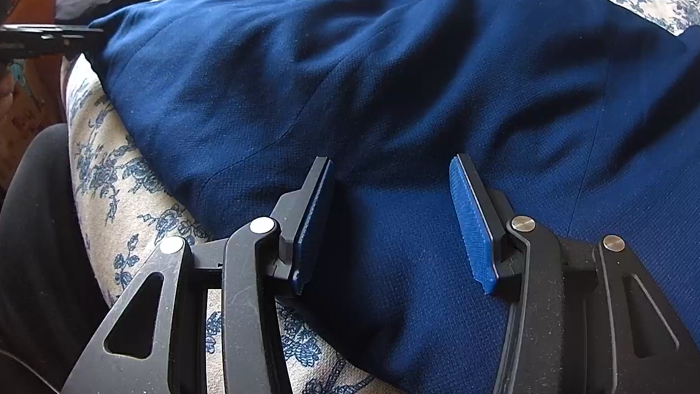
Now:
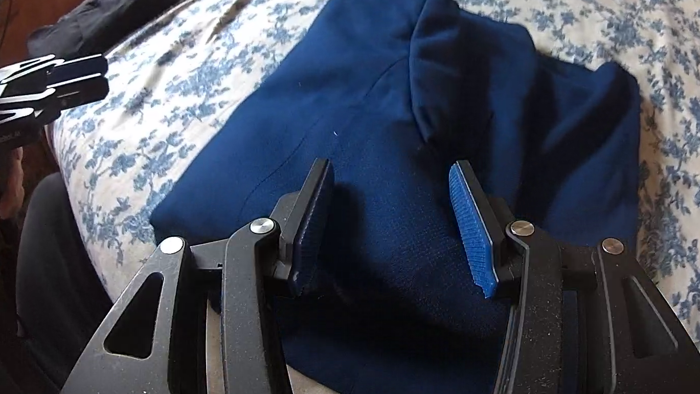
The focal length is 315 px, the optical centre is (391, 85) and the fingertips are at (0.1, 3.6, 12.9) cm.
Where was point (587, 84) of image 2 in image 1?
[679, 44]
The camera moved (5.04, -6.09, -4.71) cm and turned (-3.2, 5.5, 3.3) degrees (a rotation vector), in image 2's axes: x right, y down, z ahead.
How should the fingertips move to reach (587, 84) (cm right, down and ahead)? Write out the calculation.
Match in image 1: (679, 44)
Lens distortion: too large to triangulate
Depth: about 24.2 cm
Right of the camera: about 17.6 cm
Down from the camera: about -0.2 cm
Offset = (right, down, depth) - fingertips = (17.6, -0.2, 24.2) - (0.1, 3.6, 12.9) = (17.5, -3.8, 11.3) cm
Would closing now pinch that exact spot? no
